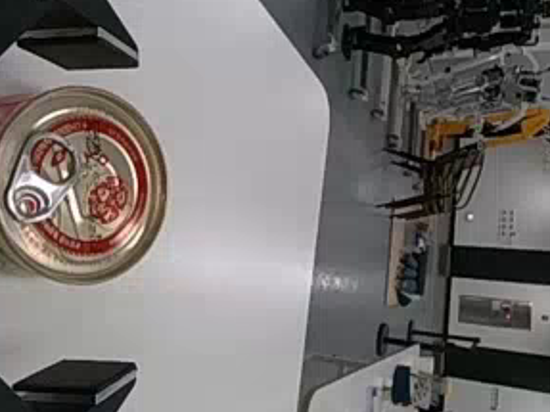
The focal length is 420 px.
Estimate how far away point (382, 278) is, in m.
4.233
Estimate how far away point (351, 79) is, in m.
3.203
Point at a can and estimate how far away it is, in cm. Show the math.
Pixel: (81, 183)
Opposite edges: (78, 87), (78, 282)
Apparent size = 282 − 87 = 195 px
Real size ≈ 7.5 cm
Distance from the camera = focal length × real size / apparent size = 420 × 7.5 / 195 = 16.2 cm
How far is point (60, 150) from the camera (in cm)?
15.1
